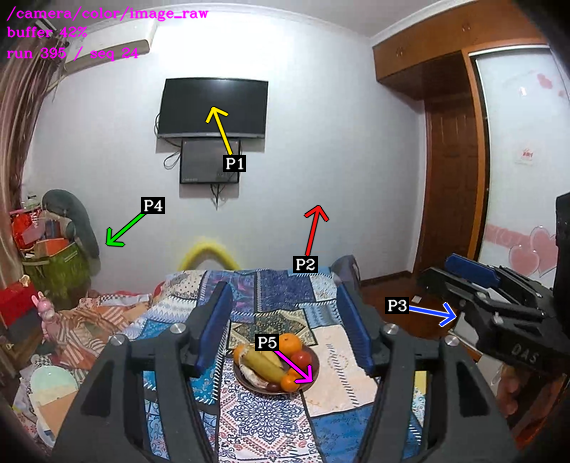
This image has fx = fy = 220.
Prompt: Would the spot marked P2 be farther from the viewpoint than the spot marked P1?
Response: yes

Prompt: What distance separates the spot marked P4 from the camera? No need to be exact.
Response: The z-distance from the camera to the spot marked P4 is 121 cm.

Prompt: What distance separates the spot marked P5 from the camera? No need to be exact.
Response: The distance from the camera to the spot marked P5 is 37 cm.

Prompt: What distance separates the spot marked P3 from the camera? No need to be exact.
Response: Relative to the camera, the spot marked P3 sits at a depth of 106 cm.

